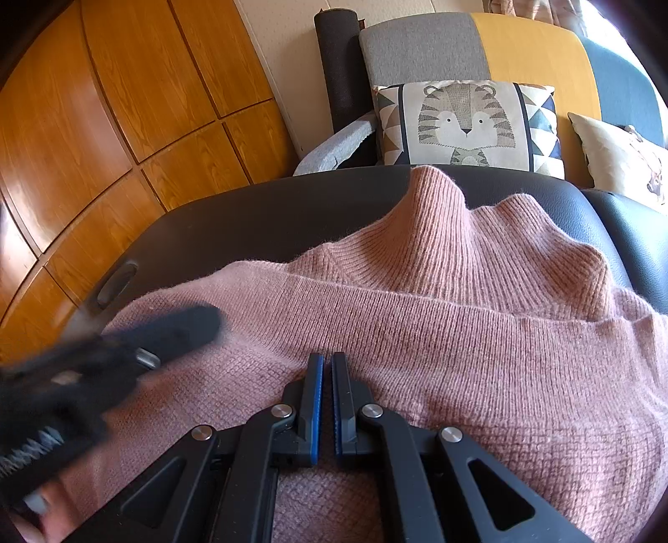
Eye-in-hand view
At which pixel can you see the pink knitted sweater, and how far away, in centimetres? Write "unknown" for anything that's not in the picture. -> (459, 326), 10.7 cm
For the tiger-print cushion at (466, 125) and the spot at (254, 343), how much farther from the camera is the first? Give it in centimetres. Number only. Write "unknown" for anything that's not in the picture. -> 31.6
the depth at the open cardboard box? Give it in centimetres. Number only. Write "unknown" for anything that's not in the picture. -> unknown
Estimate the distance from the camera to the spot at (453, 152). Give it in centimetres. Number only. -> 49.3
